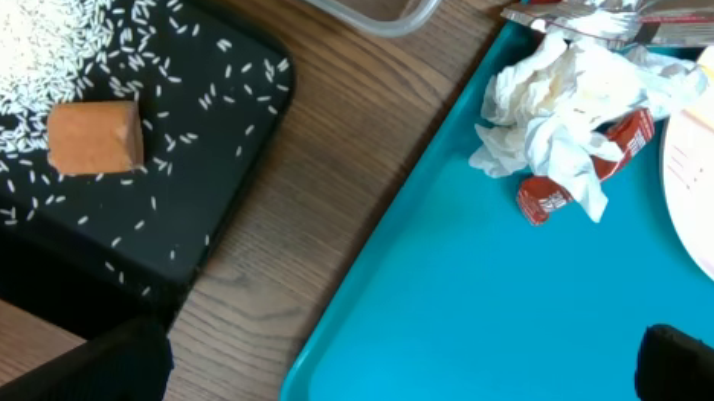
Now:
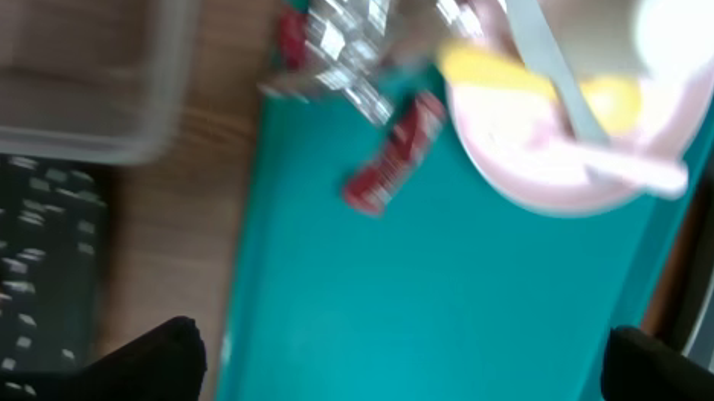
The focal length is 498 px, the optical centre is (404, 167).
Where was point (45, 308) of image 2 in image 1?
[172, 197]
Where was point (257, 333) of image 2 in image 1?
[362, 311]
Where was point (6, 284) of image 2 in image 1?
[151, 158]
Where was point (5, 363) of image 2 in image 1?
[114, 242]
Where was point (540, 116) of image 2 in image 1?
out of view
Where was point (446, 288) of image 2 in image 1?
[576, 342]
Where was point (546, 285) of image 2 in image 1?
hidden
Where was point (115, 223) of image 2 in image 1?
[277, 138]
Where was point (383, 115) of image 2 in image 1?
hidden
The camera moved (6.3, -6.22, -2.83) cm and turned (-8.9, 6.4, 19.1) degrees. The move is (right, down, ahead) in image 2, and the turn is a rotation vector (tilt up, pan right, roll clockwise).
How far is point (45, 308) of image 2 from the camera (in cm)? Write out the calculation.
Same point in image 1: (172, 197)
Lens distortion: small
Corrected for the turn = (172, 197) rotated by (8.9, -6.4, -19.1) degrees = (115, 208)
Shift in y = 208 - 308 = -100 px
Pixels from centre = 208 - 167 = 41 px
Depth = (focal length * move down - pixels from centre * move ahead) / shift = (498 * (-6.22) - 41 * (-2.83)) / (-100) = (-3097.56 - (-116.03)) / (-100) = -2981.53 / (-100) = 29.8 cm
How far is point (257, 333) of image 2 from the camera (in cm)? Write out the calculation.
Same point in image 1: (362, 311)
Lens distortion: small
Corrected for the turn = (362, 311) rotated by (8.9, -6.4, -19.1) degrees = (345, 247)
Shift in x = 345 - 257 = 88 px
Pixels from centre = 345 - 404 = -59 px
Depth = (focal length * move right - pixels from centre * move ahead) / shift = (498 * 6.3 - (-59) * (-2.83)) / 88 = (3137.4 - 166.97) / 88 = 2970.43 / 88 = 33.8 cm
